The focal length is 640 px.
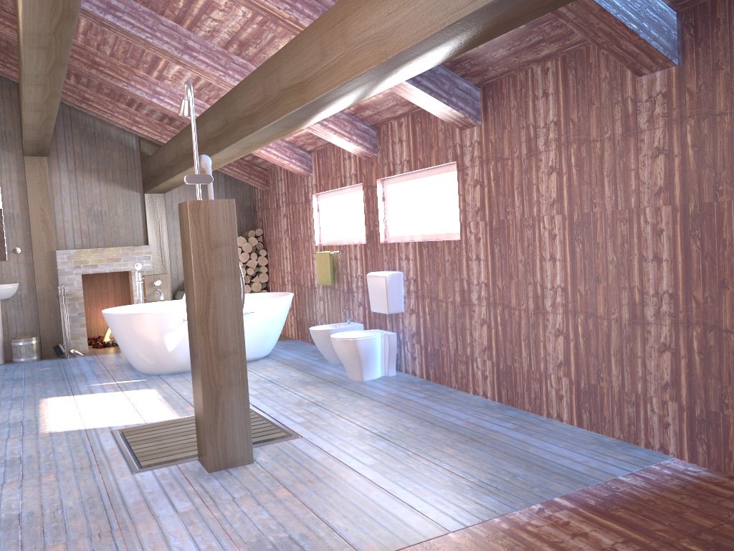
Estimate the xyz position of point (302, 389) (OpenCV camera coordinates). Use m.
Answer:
(-0.54, 0.95, 5.29)

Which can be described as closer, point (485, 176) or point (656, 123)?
point (656, 123)

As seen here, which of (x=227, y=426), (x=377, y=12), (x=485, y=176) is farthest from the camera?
(x=485, y=176)

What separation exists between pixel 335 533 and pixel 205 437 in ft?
3.64

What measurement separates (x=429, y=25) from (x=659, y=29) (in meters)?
1.28

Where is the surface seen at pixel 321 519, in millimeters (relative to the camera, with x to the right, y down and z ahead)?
(-201, 1073, 2803)

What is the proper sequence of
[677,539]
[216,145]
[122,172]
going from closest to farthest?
[677,539], [216,145], [122,172]

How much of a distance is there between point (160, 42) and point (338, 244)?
9.06 feet

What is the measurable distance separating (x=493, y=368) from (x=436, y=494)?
169 cm

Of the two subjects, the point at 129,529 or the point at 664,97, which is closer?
the point at 129,529

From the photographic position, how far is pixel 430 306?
17.1 ft

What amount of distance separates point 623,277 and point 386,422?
5.75 feet

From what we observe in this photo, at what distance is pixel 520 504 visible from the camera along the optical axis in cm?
283

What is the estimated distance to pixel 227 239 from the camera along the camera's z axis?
347 cm

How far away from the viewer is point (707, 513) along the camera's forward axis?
2.63 metres

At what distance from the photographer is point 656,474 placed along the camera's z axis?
307 cm

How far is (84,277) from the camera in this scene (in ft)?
30.3

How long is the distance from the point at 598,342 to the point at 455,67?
2.01 meters

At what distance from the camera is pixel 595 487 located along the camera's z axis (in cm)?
296

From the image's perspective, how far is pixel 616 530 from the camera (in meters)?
2.53

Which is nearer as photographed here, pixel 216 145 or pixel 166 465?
pixel 166 465

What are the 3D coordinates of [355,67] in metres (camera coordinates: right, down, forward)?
(-0.05, -0.98, 3.00)

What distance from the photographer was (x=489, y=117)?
4.34 metres
